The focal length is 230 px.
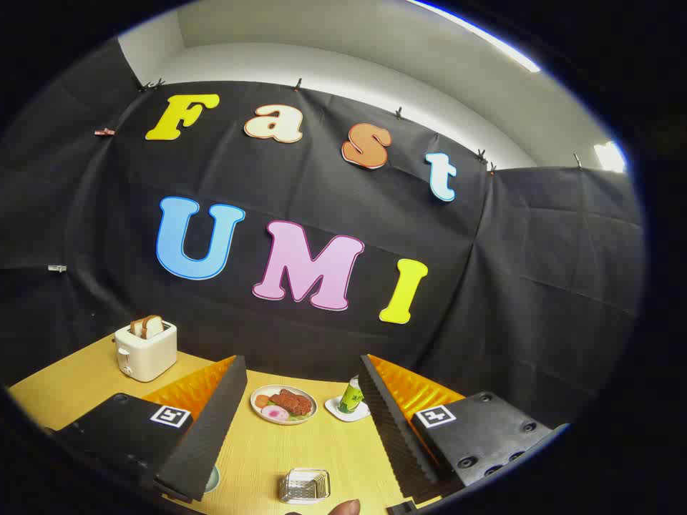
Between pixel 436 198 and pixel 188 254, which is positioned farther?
pixel 436 198

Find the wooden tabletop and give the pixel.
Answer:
(273, 458)

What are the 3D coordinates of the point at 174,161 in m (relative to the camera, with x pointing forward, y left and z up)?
(0.644, 0.612, 0.434)

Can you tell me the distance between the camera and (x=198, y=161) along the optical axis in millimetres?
673

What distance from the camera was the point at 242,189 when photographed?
2.397 feet

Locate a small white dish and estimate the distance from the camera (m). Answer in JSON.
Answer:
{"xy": [361, 414], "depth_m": 0.577}

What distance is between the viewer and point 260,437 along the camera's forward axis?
0.381 meters

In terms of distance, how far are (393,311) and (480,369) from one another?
1.951 ft

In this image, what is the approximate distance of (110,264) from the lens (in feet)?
1.926

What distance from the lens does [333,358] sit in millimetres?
865

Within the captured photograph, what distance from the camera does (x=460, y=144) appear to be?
1.003 metres

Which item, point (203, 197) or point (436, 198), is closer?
point (203, 197)

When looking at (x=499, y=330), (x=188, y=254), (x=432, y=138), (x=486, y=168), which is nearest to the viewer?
(x=188, y=254)

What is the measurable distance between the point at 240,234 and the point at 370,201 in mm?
492

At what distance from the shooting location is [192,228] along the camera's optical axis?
687 mm

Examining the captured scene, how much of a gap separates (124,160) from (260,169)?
636 mm

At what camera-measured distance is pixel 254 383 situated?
64.5 centimetres

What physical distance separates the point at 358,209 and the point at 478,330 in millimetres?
841

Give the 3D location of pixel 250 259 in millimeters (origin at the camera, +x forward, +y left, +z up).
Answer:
(756, 314, -5)
